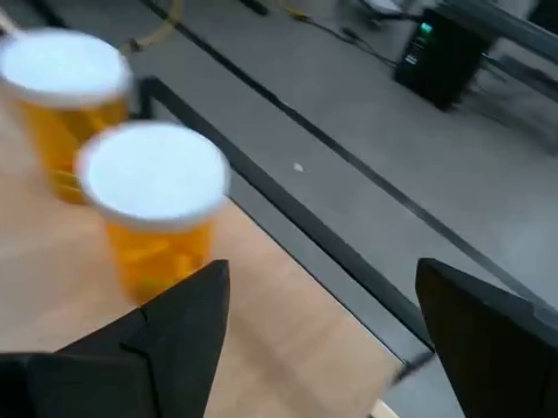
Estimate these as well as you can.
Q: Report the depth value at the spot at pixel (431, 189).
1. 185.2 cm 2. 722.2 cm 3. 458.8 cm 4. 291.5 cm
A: 1
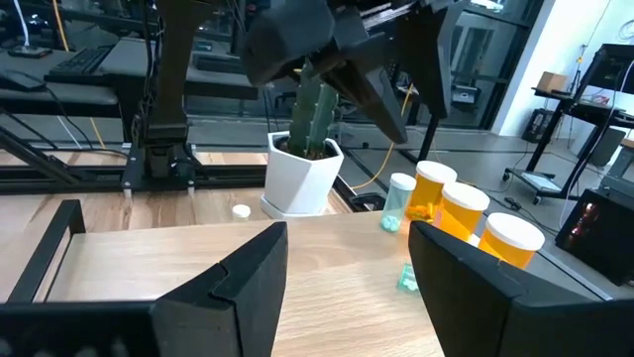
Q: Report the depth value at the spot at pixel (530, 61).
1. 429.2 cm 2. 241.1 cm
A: 1
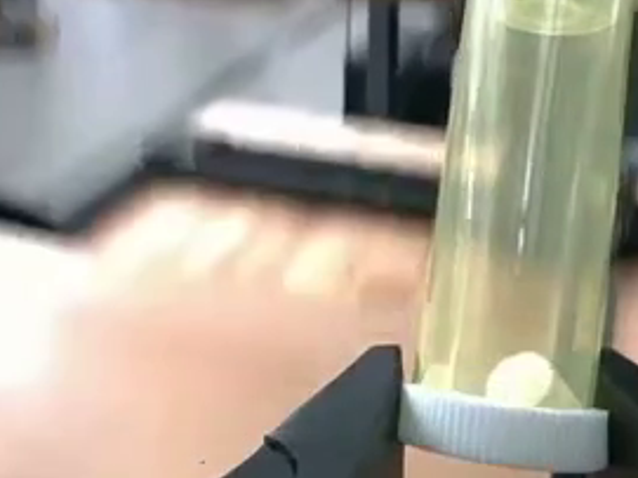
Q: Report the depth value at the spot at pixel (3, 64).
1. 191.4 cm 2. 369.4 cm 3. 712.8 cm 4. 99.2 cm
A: 2
